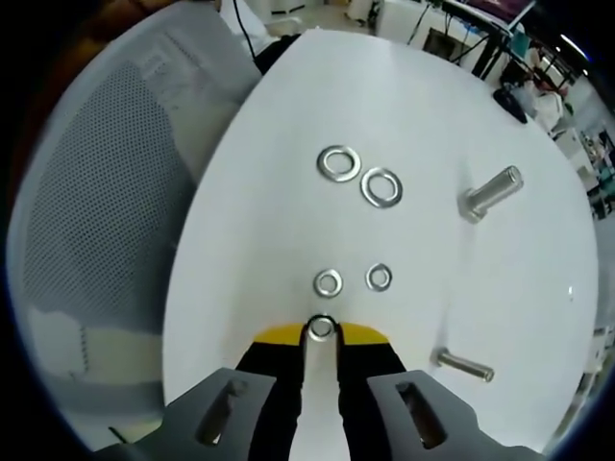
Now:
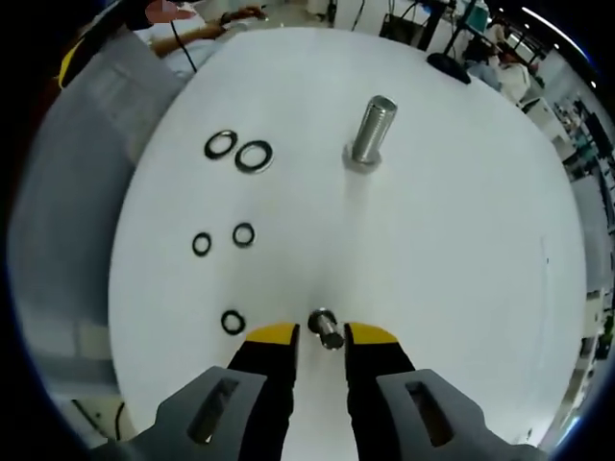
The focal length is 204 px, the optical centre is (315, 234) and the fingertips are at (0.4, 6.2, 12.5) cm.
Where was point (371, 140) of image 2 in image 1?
[492, 198]
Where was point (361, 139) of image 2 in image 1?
[481, 194]
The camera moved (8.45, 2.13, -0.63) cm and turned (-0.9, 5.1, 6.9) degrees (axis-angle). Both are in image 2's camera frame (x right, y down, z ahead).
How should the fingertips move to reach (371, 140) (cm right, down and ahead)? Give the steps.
Same point in image 1: (492, 198)
Lens distortion: too large to triangulate
Estimated depth ≈ 13.1 cm
Right of the camera ≈ 4.0 cm
Down from the camera ≈ -6.7 cm
From the fingertips = (right, down, depth) - fingertips = (4.0, -6.7, 13.1) - (0.4, 6.2, 12.5) = (3.6, -12.9, 0.6) cm
Between the fingers? no
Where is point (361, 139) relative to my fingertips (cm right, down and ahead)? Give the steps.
Same point in image 1: (481, 194)
Lens distortion: too large to triangulate
Estimated depth ≈ 13.6 cm
Right of the camera ≈ 3.4 cm
Down from the camera ≈ -7.0 cm
From the fingertips = (right, down, depth) - fingertips = (3.4, -7.0, 13.6) - (0.4, 6.2, 12.5) = (3.0, -13.2, 1.1) cm
Between the fingers? no
